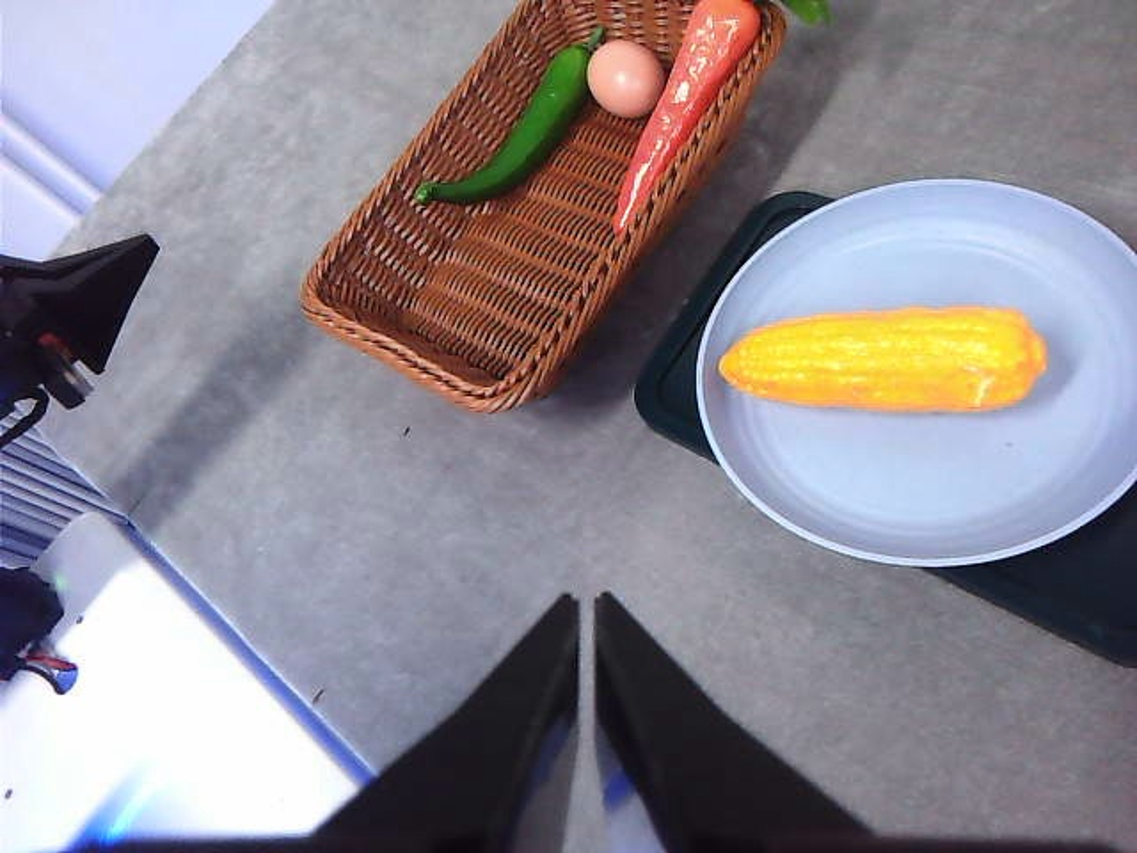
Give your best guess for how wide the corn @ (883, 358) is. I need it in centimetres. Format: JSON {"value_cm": 4.3}
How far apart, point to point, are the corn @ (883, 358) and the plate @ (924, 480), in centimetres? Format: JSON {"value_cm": 6.0}
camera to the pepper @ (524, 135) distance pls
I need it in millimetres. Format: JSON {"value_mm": 517}
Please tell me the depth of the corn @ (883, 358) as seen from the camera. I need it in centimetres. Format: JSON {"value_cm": 34.5}
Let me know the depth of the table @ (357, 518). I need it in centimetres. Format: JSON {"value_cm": 47.3}
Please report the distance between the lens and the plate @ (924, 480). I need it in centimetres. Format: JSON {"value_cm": 35.8}
